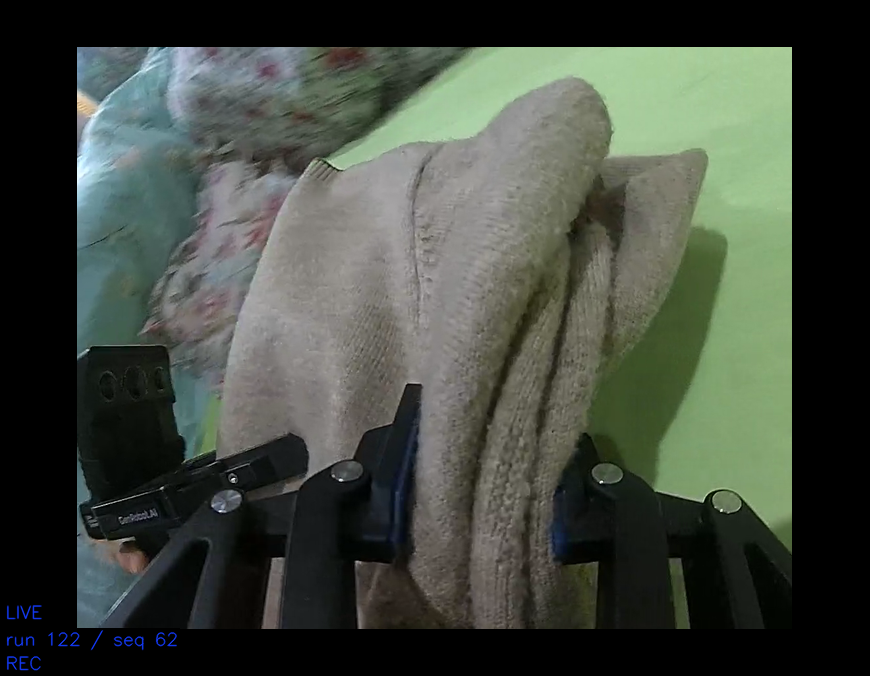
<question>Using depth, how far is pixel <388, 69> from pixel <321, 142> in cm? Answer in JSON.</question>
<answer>{"value_cm": 20}</answer>
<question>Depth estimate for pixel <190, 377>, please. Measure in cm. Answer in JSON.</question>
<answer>{"value_cm": 69}</answer>
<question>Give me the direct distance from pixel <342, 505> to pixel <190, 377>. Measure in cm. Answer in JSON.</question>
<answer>{"value_cm": 77}</answer>
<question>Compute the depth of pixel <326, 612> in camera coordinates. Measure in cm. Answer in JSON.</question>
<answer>{"value_cm": 5}</answer>
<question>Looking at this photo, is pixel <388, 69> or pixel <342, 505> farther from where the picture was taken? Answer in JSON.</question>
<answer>{"value": "pixel <388, 69>"}</answer>
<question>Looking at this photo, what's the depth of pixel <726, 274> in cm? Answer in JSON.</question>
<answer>{"value_cm": 13}</answer>
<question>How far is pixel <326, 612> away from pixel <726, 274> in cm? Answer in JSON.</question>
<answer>{"value_cm": 16}</answer>
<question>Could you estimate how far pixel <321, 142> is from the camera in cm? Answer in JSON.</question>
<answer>{"value_cm": 54}</answer>
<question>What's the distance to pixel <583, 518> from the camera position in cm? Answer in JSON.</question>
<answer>{"value_cm": 7}</answer>
